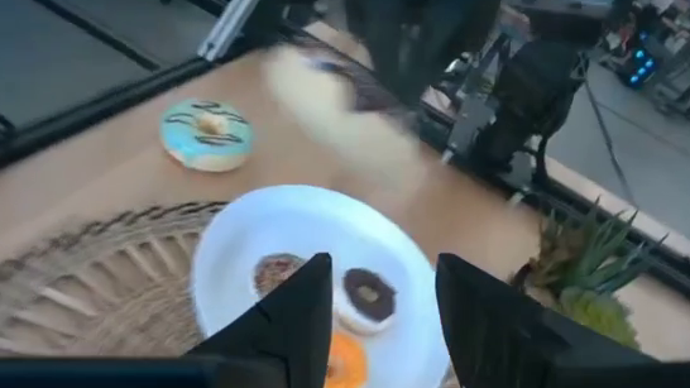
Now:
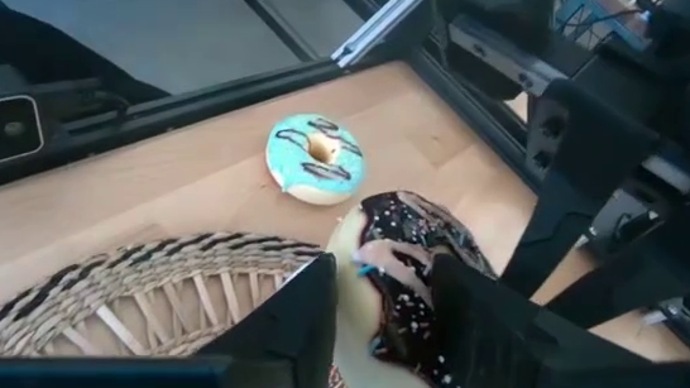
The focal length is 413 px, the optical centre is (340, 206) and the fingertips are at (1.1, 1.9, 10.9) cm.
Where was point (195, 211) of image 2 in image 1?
[110, 198]
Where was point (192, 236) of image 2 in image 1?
[114, 216]
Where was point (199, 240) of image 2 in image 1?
[121, 218]
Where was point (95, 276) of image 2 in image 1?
[31, 265]
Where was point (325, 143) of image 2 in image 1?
[212, 119]
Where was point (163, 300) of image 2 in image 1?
[103, 271]
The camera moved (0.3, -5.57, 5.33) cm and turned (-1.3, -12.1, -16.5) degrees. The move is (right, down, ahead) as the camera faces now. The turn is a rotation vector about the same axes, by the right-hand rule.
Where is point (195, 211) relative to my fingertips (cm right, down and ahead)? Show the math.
In image 1: (110, 198)
Lens distortion: small
Corrected for the turn = (110, 198) rotated by (1.3, 12.1, 16.5) degrees = (224, 142)
Parallax in y = 142 − 211 = -69 px
Pixels from centre = 142 − 206 = -64 px
Depth = (focal length × move down − pixels from centre × move ahead) / parallax = (413 × (-5.57) − (-64) × 5.33) / (-69) = (-2300.41 − (-341.12)) / (-69) = -1959.29 / (-69) = 28.4 cm
Right of the camera = (x − centre x) × depth / focal length = (195 − 340) × 28.4 / 413 = -10.0 cm
Down from the camera = (y − centre y) × depth / focal length = (211 − 206) × 28.4 / 413 = 0.3 cm
From the fingertips = (right, down, depth) − fingertips = (-10.0, 0.3, 28.4) − (1.1, 1.9, 10.9) = (-11.1, -1.6, 17.5) cm
Between the fingers? no
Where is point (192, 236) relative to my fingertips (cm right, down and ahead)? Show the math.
In image 1: (114, 216)
Lens distortion: small
Corrected for the turn = (114, 216) rotated by (1.3, 12.1, 16.5) degrees = (223, 159)
Parallax in y = 159 − 236 = -77 px
Pixels from centre = 159 − 206 = -47 px
Depth = (focal length × move down − pixels from centre × move ahead) / parallax = (413 × (-5.57) − (-47) × 5.33) / (-77) = (-2300.41 − (-250.51)) / (-77) = -2049.9 / (-77) = 26.6 cm
Right of the camera = (x − centre x) × depth / focal length = (192 − 340) × 26.6 / 413 = -9.5 cm
Down from the camera = (y − centre y) × depth / focal length = (236 − 206) × 26.6 / 413 = 1.9 cm
From the fingertips = (right, down, depth) − fingertips = (-9.5, 1.9, 26.6) − (1.1, 1.9, 10.9) = (-10.6, 0.0, 15.7) cm
Between the fingers? no
